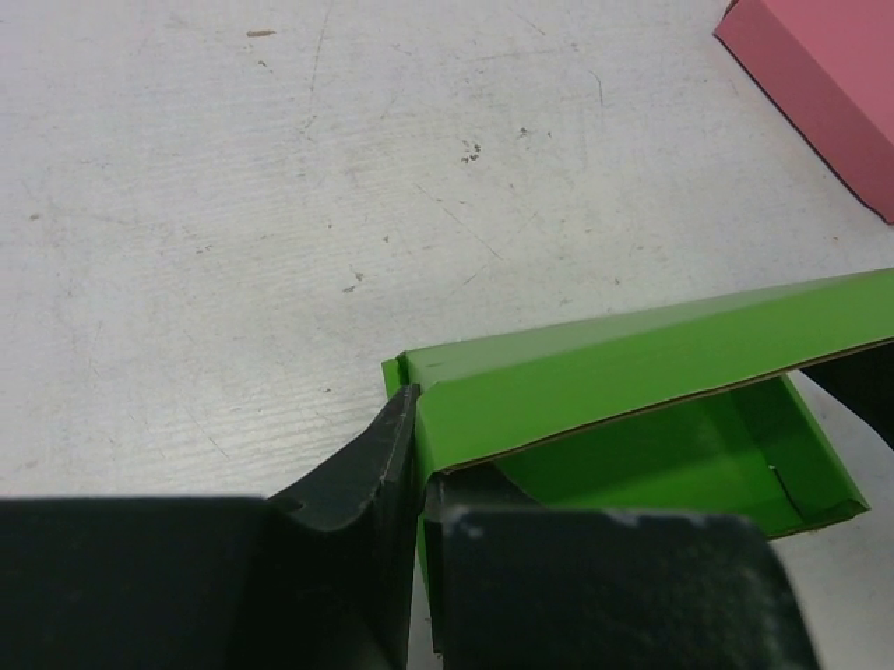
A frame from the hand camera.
**Question:** Which sideways direction should the gripper take to stay clear of the smooth pink box at [820, 55]?
**Answer:** left

**Question:** Based on this photo, does the green paper box at [653, 377] appear left of the end effector? Yes or no?
**Answer:** no

**Question:** To get the smooth pink box at [820, 55] to the green paper box at [653, 377], which way does it have to go in the frame: down or up?
**Answer:** down

**Question:** Would carrying the green paper box at [653, 377] to the smooth pink box at [820, 55] move it farther from the camera or closer to the camera?
**Answer:** farther

